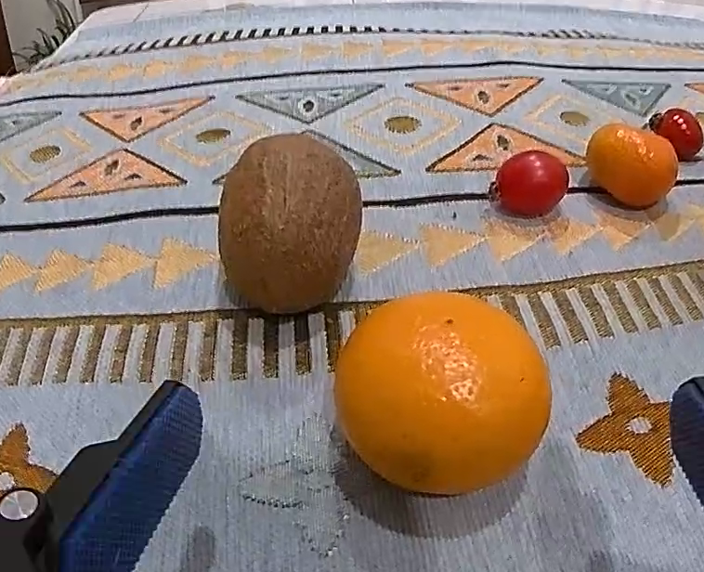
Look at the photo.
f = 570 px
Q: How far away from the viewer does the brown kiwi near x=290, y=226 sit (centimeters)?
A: 17.3
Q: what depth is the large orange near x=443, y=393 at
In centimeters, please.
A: 12.7
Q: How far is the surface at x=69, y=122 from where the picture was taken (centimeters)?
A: 30.5
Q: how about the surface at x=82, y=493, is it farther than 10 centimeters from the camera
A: No
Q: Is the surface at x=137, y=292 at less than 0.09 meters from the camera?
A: No
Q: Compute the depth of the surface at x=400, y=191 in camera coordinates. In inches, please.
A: 10.0
